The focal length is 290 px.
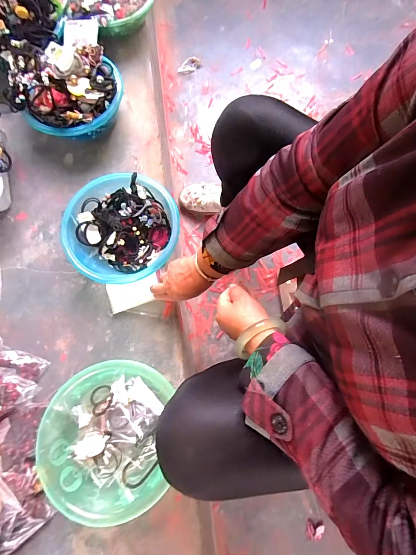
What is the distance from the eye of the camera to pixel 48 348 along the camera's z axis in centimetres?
61.7

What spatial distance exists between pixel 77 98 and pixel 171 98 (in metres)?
0.405

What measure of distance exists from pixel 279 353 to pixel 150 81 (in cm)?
74.2

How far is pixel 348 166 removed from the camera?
253 mm

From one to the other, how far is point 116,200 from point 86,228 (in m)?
0.086

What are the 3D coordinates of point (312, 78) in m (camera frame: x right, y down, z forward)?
(0.364, -0.693, 0.917)

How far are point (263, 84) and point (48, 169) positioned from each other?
72.7cm

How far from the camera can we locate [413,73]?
17.7 centimetres

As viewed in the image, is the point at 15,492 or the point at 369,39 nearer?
the point at 15,492

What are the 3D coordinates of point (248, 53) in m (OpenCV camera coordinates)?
(0.146, -0.799, 0.949)

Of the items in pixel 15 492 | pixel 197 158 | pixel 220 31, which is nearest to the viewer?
pixel 15 492

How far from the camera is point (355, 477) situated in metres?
0.259

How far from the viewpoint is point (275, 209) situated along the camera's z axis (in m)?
0.347

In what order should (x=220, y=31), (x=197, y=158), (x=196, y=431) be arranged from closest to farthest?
(x=196, y=431)
(x=197, y=158)
(x=220, y=31)

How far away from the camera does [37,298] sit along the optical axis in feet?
2.099

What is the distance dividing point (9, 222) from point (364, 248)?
2.374ft

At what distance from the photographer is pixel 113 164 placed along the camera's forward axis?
0.685m

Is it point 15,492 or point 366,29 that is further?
point 366,29

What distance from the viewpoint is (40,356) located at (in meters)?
0.609

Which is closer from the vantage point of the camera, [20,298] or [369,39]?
[20,298]

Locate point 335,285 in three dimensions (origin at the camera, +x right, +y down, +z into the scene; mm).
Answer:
(109, 6, 237)

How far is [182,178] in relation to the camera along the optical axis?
85.2cm

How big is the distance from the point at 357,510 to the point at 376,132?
12.18 inches
